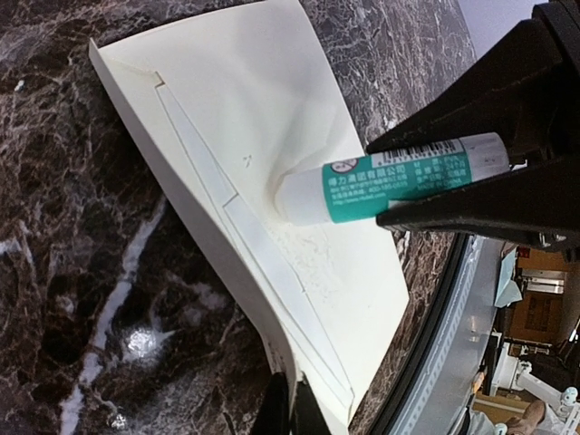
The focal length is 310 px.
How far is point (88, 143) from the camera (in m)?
0.077
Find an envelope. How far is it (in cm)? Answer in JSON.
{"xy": [263, 109], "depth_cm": 11.9}
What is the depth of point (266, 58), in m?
0.120
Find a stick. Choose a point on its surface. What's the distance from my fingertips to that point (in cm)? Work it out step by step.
Where the fingertips would meet: pixel (289, 383), depth ≈ 9.2 cm
Stick: pixel (391, 179), depth ≈ 9.7 cm
Ahead = object depth - fingertip depth = 9.7 - 9.2 = 0.5 cm
Right of the fingertips ≈ 3.3 cm
Down from the fingertips ≈ -6.7 cm
Total distance = √(ahead² + right² + down²) = √(0.5² + 3.3² + (-6.7)²) = 7.5 cm
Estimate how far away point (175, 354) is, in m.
0.099
